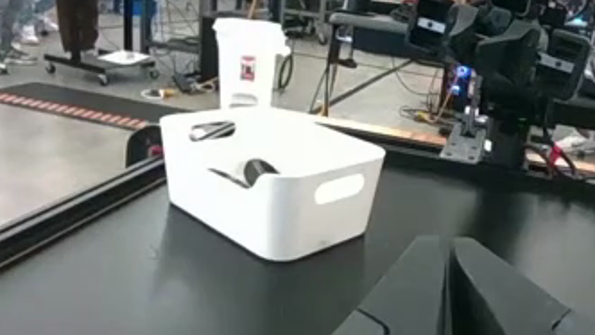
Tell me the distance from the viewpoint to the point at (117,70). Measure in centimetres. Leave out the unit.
458.7
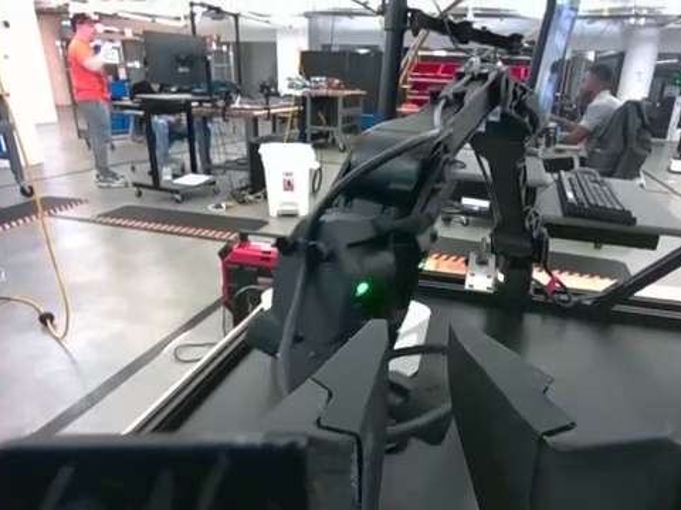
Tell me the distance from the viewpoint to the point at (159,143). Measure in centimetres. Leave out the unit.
454.0
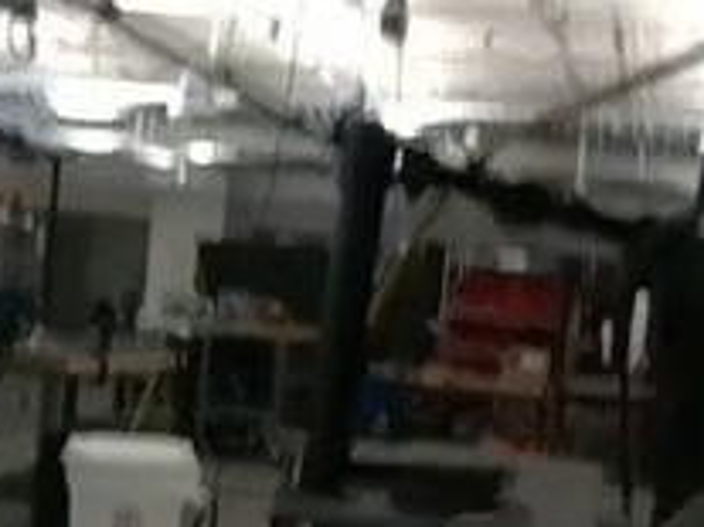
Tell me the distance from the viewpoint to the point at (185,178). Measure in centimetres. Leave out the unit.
566.0
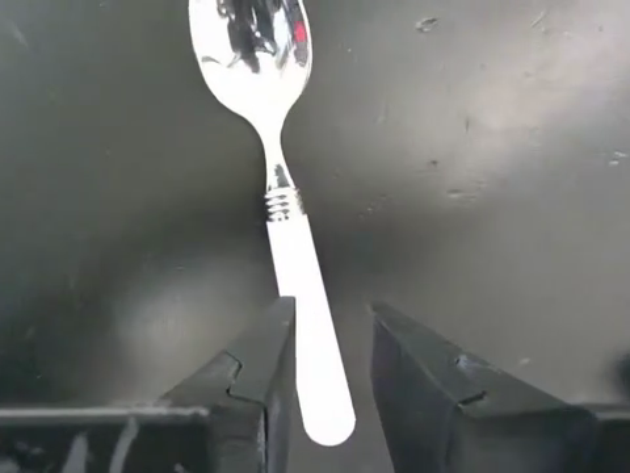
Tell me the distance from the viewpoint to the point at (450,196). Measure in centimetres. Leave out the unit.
14.9
